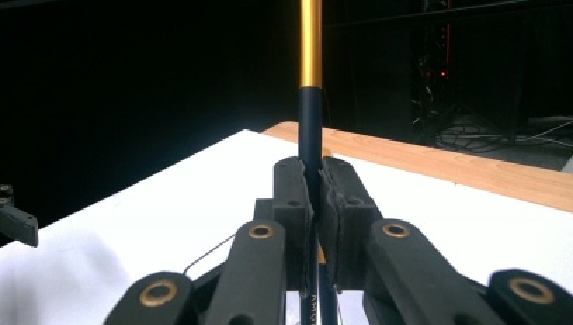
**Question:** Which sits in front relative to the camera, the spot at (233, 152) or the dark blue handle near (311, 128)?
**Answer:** The nearer one is the dark blue handle near (311, 128).

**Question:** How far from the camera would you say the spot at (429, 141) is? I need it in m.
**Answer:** It's about 1.717 m away.

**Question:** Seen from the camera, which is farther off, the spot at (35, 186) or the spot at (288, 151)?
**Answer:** The spot at (35, 186) is further.

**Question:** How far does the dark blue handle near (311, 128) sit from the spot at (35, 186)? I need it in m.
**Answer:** About 1.020 m, straight-line.

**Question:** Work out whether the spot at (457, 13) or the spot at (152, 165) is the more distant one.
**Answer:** My answer is the spot at (152, 165).

